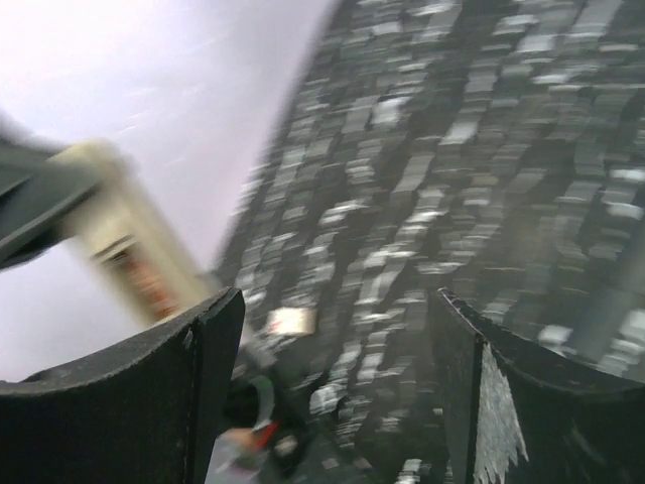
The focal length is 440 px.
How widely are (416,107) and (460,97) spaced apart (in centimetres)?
6.0

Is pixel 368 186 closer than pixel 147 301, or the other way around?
pixel 147 301

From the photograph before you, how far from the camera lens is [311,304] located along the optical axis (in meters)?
0.556

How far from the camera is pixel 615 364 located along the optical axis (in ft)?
0.946

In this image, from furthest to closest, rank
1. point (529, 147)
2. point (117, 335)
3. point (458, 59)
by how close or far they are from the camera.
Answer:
point (117, 335) > point (458, 59) > point (529, 147)

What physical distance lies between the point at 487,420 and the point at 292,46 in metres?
0.743

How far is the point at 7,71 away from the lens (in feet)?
1.862

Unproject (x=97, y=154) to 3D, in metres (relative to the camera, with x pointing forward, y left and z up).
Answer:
(0.237, 0.117, 0.045)

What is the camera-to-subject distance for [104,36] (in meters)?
0.601

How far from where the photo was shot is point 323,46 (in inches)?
28.19

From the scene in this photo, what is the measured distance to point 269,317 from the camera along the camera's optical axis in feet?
2.037

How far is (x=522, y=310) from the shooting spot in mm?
350

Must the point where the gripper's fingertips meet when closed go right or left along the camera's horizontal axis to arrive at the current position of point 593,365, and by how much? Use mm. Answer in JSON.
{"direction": "right", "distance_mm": 192}

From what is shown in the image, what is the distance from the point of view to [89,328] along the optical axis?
2.423 ft

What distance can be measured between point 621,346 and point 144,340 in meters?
0.318

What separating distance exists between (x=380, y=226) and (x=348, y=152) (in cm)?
13.6

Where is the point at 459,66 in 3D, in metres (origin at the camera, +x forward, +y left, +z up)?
(0.480, -0.153, 0.197)

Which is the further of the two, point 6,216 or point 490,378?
point 6,216

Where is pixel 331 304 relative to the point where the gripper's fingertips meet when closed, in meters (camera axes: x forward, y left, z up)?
(0.381, -0.007, -0.056)

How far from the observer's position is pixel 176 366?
0.315 feet

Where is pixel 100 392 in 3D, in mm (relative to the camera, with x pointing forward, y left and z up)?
(68, 34, -23)

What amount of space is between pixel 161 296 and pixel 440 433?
26.8 cm

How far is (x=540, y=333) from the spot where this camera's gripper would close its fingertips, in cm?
25.7

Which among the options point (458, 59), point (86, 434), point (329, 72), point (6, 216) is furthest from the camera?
point (329, 72)

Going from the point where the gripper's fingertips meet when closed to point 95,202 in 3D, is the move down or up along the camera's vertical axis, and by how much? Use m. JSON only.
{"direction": "up", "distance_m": 0.040}

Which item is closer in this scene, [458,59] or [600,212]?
[600,212]

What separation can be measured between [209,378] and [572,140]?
0.362m
